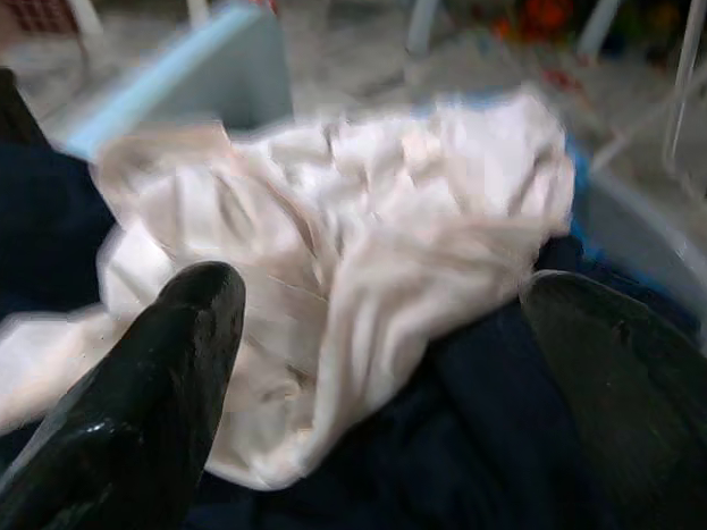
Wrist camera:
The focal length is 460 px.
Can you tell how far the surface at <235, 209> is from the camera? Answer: 159 millimeters.
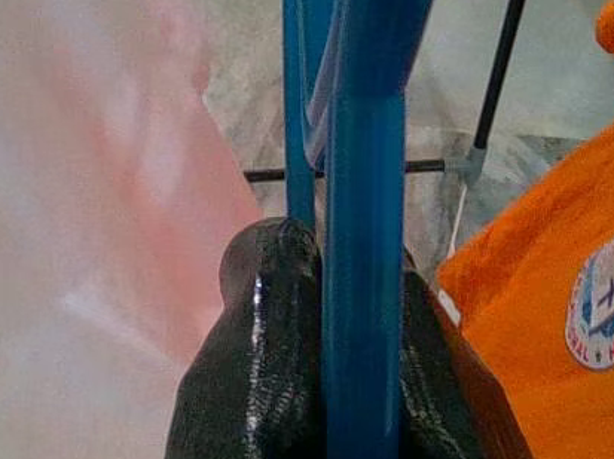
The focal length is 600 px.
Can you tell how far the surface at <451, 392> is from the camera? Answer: 63 millimeters.
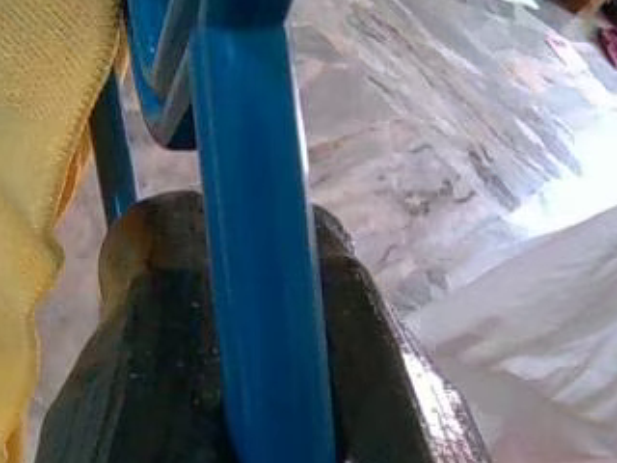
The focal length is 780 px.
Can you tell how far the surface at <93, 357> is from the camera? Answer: 68 millimeters.
